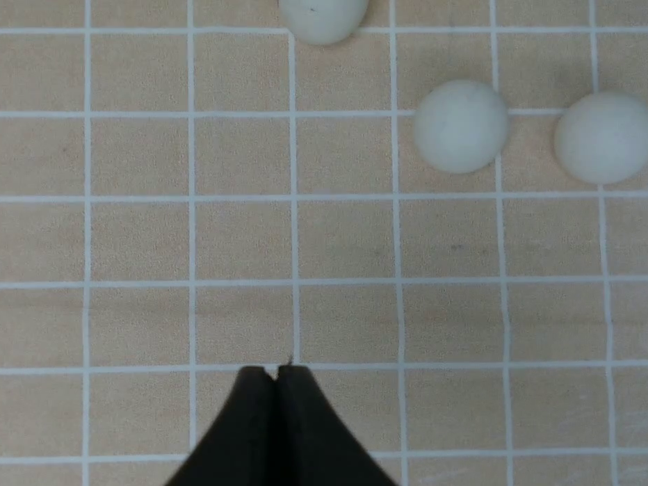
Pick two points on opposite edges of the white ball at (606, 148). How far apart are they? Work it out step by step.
Actual span ≈ 3.8 cm
Edges: (606, 92), (606, 183)
Span in pixels = 183 - 92 = 91 px
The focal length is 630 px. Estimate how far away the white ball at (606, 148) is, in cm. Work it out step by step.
Depth = focal length · actual span / span in pixels = 630 · 3.8 / 91 = 26.3 cm
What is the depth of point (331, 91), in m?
0.294
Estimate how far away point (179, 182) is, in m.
0.290
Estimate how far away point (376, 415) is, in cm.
28.5
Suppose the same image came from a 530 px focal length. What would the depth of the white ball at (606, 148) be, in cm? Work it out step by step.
Depth = focal length · actual span / span in pixels = 530 · 3.8 / 91 = 22.1 cm
